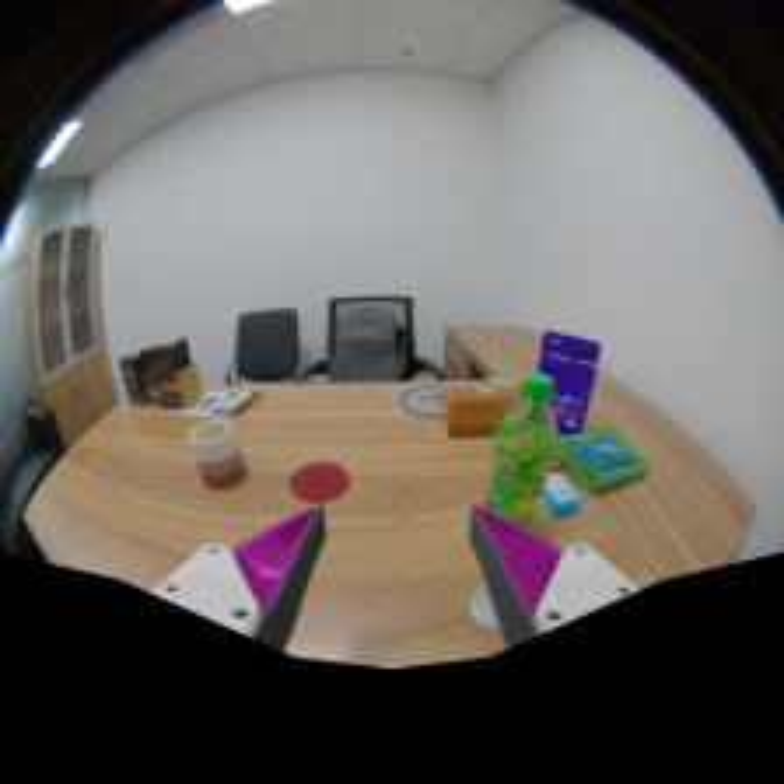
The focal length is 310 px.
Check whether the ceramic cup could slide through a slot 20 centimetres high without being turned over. yes
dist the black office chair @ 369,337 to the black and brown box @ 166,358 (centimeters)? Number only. 84.9
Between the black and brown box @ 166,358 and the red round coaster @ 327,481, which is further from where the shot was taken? black and brown box
